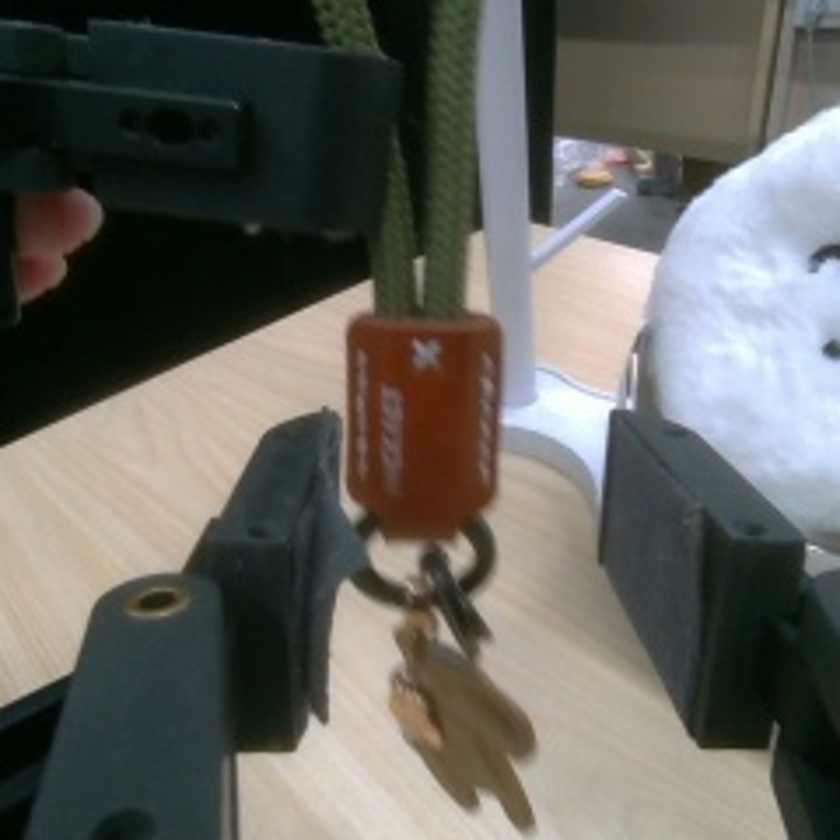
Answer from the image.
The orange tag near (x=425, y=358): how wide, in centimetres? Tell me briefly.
The orange tag near (x=425, y=358) measures 2.3 centimetres across.
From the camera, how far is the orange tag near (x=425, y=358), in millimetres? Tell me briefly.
The orange tag near (x=425, y=358) is at a depth of 114 millimetres.
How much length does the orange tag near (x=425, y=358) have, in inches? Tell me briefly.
The physical length of the orange tag near (x=425, y=358) comes to roughly 1.4 inches.
